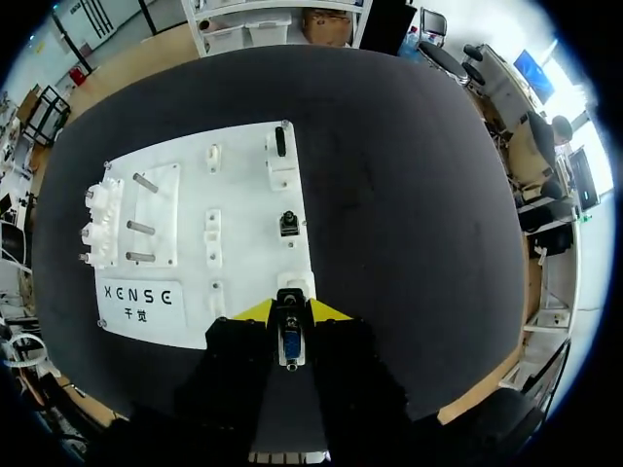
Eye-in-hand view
> Need the farther of the black slot socket at x=280, y=143 and the point at x=330, y=191 from the camera.
The point at x=330, y=191
> Estimate how far from the lens the small metal-faced plug at x=290, y=342 is. Answer in centimetres. Roughly is fine. Write numbers in words.
Ten centimetres
> camera to the point at x=140, y=281 distance pls
Answer in centimetres. Roughly is fine. Write numbers in words.
Eighteen centimetres
> What is the distance between the camera and the point at x=344, y=175 (centimetres)? Roughly is fine. Write numbers in words.
Twenty-three centimetres
> Would you say the point at x=319, y=153 lies more than 40 centimetres from where the camera is?
Nope
> Is the point at x=339, y=292 at less than 16 centimetres from the camera?
Nope
> How far away does the point at x=453, y=262 sit from the point where this was shot (centimetres)? Roughly is fine. Write numbers in words.
Twenty-two centimetres
> What's the z-distance of the point at x=369, y=154 from the camera (centimetres)? Roughly is fine. Write numbers in words.
Twenty-three centimetres
